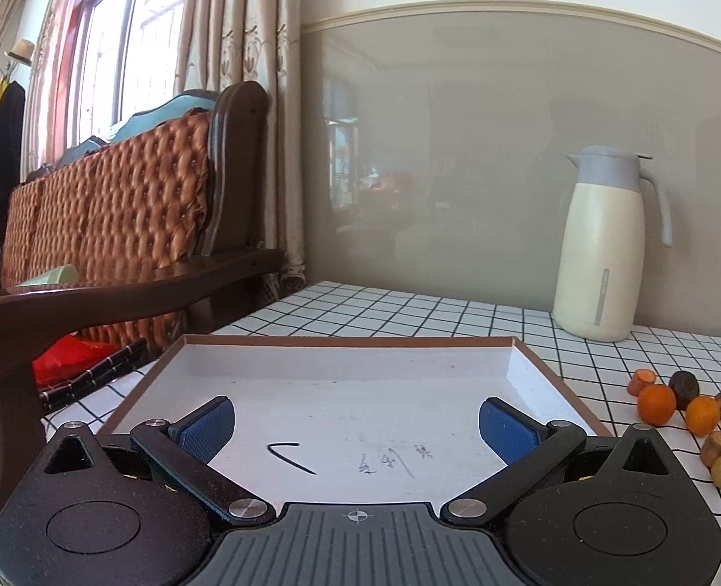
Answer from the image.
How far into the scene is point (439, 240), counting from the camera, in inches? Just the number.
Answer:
25.6
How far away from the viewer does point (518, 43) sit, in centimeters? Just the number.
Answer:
50.4
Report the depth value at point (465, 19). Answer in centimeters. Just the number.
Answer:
52.7
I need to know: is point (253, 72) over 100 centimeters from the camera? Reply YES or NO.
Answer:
NO.
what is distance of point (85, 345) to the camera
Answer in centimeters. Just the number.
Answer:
57.1
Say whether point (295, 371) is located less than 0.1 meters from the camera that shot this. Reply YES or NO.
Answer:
NO.
